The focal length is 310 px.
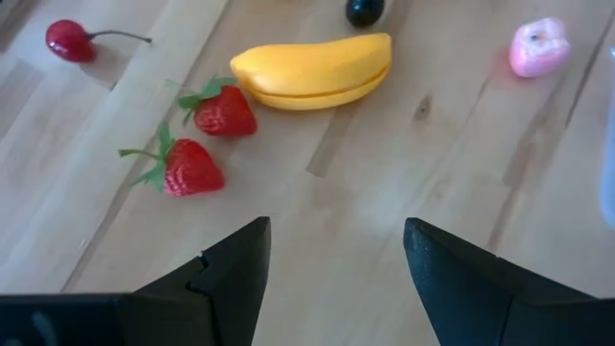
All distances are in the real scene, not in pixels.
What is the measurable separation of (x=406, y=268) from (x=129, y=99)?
19.9cm

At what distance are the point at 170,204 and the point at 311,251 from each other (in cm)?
8.9

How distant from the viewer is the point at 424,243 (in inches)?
3.55

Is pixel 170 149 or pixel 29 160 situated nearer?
pixel 170 149

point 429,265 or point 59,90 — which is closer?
point 429,265

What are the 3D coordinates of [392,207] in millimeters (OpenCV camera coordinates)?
(49, 19, 185)

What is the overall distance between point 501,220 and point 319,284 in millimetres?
114

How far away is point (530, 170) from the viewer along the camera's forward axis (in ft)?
0.616

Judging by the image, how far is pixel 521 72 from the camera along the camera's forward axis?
0.186 m

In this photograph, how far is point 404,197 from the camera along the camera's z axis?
0.610 ft

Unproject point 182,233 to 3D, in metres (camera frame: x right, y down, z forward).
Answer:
(-0.076, 0.034, 0.184)

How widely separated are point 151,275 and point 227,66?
5.29 inches

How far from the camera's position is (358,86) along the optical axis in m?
0.172

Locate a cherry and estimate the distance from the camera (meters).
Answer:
(66, 38), 0.180 meters

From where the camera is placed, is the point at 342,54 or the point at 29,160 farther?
the point at 29,160

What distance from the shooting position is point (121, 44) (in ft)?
0.651

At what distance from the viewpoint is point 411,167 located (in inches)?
7.41

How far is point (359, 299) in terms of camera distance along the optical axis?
179 millimetres

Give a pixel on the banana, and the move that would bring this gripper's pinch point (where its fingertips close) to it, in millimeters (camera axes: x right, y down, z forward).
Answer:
(312,71), offset (-9, -74, 55)
